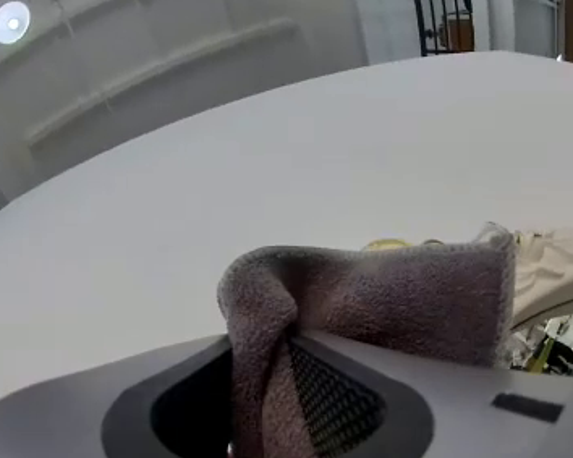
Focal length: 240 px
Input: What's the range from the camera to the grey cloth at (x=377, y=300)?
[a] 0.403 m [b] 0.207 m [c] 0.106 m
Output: c
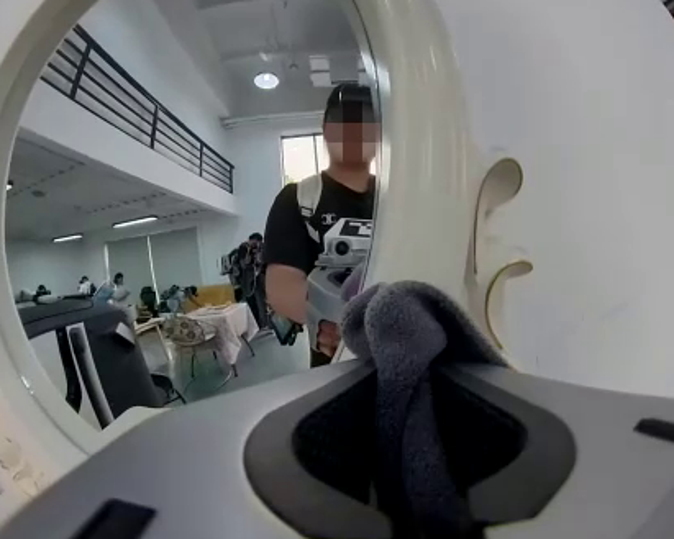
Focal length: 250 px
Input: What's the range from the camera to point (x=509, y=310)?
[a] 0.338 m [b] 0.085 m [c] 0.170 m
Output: c
